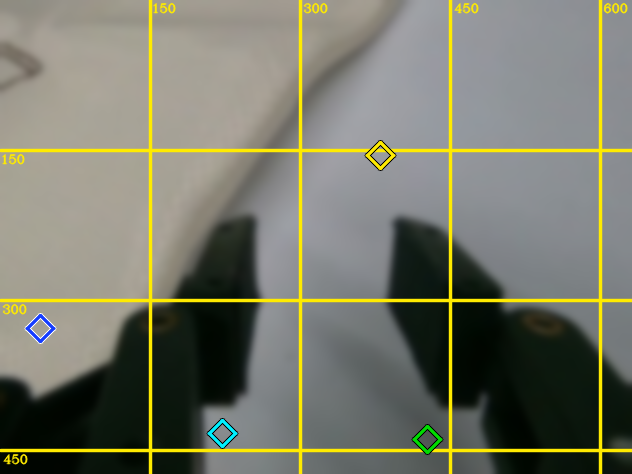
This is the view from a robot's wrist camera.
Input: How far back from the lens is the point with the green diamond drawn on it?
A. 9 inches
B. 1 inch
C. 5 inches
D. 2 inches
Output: C. 5 inches
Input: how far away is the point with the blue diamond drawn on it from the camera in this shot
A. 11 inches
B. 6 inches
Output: B. 6 inches
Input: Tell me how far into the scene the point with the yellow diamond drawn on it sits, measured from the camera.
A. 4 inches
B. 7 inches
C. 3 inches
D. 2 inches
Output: B. 7 inches
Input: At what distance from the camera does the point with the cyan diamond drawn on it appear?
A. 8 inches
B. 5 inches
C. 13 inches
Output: B. 5 inches
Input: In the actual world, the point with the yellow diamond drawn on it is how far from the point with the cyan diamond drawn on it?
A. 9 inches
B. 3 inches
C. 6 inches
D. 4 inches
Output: D. 4 inches
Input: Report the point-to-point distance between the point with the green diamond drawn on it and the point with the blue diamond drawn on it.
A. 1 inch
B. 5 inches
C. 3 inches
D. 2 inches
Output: B. 5 inches
